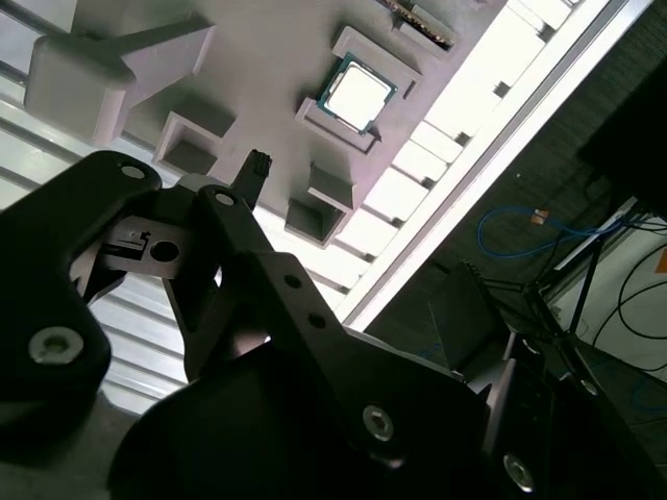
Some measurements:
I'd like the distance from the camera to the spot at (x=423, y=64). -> About 25.9 centimetres.
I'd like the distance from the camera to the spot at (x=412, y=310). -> About 152.5 centimetres.
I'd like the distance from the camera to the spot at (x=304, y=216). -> About 30.5 centimetres.
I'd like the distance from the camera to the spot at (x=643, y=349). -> About 141.3 centimetres.
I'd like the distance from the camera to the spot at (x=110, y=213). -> About 8.5 centimetres.
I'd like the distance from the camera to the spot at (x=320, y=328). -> About 7.9 centimetres.
